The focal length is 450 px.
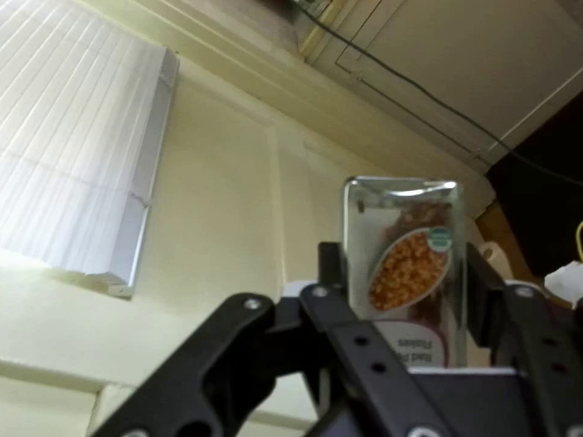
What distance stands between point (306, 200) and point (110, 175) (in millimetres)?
518

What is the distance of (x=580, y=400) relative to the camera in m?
0.075

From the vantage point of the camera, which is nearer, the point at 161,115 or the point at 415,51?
the point at 161,115

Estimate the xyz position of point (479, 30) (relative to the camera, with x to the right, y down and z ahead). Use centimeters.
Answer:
(60.7, -60.8, 141.7)

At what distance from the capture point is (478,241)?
1.712m

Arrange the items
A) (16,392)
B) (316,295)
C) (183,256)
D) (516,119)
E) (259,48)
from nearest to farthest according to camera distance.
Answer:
1. (316,295)
2. (16,392)
3. (183,256)
4. (259,48)
5. (516,119)

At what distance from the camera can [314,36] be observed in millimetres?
1411

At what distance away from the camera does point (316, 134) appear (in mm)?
1422

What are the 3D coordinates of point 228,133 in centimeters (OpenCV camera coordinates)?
(-15.1, -20.6, 108.5)

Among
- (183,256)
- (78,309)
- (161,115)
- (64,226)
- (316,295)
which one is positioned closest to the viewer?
(316,295)

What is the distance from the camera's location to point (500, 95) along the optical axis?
1.596m

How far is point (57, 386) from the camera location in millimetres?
396

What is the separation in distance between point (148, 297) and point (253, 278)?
211 millimetres

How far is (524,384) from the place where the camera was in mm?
85

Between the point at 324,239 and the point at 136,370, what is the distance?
661 millimetres

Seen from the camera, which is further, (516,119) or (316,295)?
(516,119)

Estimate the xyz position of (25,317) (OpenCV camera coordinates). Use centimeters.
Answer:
(-23.2, 8.7, 40.0)

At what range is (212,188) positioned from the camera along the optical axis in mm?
906

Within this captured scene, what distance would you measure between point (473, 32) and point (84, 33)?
114.7 centimetres

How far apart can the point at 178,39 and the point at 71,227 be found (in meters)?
0.754

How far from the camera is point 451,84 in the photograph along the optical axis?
1.551 meters

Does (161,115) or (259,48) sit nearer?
(161,115)

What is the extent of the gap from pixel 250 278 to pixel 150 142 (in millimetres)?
301
